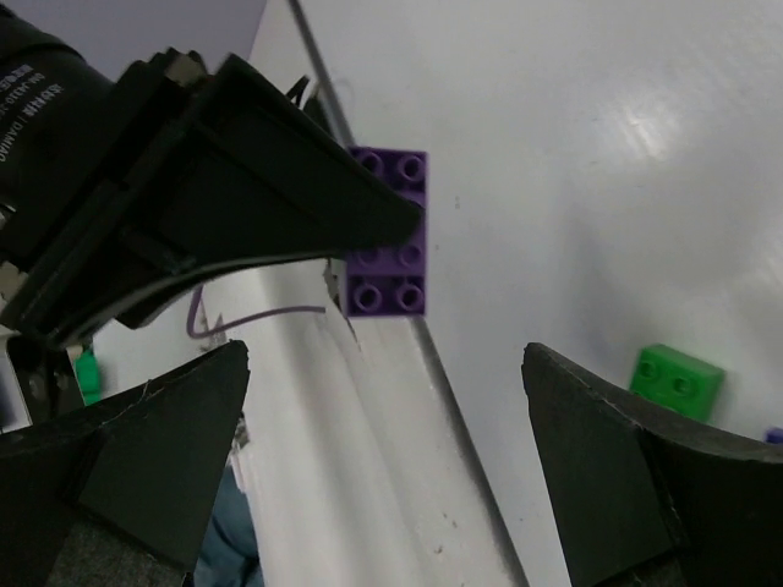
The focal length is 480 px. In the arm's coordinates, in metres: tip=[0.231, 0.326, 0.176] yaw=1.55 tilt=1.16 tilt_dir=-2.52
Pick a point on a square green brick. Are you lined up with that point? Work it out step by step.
Square green brick: pixel (683, 384)
Spot straight below the gripper: (654, 317)
Offset right in the picture ≈ 0.023 m
Offset up in the picture ≈ -0.028 m
Picture right, in the arm's axes = (cos(yaw), sin(yaw)) = (cos(1.55), sin(1.55)) = (0.021, 1.000)
Picture up, in the arm's axes = (-sin(yaw), cos(yaw)) = (-1.000, 0.021)
Move = offset right × picture right + offset up × picture up = 0.023 × (0.021, 1.000) + (-0.028) × (-1.000, 0.021) = (0.028, 0.022) m
Goal = tip + move = (0.231, 0.326) + (0.028, 0.022) = (0.259, 0.348) m
Distance to move = √(0.028² + 0.022²) = 0.036 m
Lined up (within 0.02 m)? 0.036 ≥ 0.02, so no
